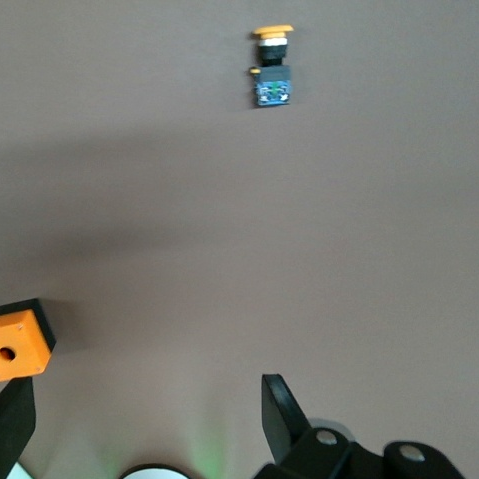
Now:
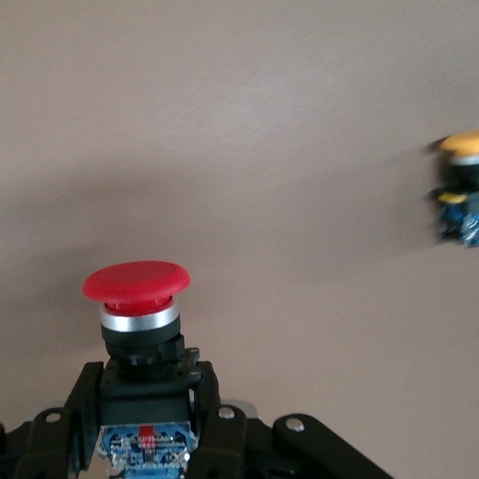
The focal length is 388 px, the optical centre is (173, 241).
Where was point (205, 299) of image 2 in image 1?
[89, 122]
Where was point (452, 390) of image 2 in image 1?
[253, 219]
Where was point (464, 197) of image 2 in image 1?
[259, 69]
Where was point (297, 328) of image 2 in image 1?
[151, 155]
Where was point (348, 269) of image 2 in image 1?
[189, 116]
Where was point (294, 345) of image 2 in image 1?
[148, 167]
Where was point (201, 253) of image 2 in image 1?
[88, 86]
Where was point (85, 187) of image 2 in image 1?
[10, 22]
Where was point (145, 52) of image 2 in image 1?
out of view
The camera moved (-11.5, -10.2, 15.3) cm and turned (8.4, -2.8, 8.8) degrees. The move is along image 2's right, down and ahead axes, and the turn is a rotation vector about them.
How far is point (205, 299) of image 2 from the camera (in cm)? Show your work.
In image 1: (89, 122)
Lens distortion: small
With the camera's turn undone = (89, 122) rotated by (-8.4, 2.8, -8.8) degrees = (99, 195)
Shift in x = 99 − 205 = -106 px
Pixels from centre = 99 − 173 = -74 px
Depth = (focal length × move right − pixels from centre × move ahead) / shift = (388 × (-11.5) − (-74) × 15.3) / (-106) = (-4462 − (-1132.2)) / (-106) = -3329.8 / (-106) = 31.4 cm
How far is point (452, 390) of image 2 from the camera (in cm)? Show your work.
In image 1: (253, 219)
Lens distortion: small
With the camera's turn undone = (253, 219) rotated by (-8.4, 2.8, -8.8) degrees = (273, 262)
Shift in x = 273 − 452 = -179 px
Pixels from centre = 273 − 173 = 100 px
Depth = (focal length × move right − pixels from centre × move ahead) / shift = (388 × (-11.5) − 100 × 15.3) / (-179) = (-4462 − 1530) / (-179) = -5992 / (-179) = 33.5 cm
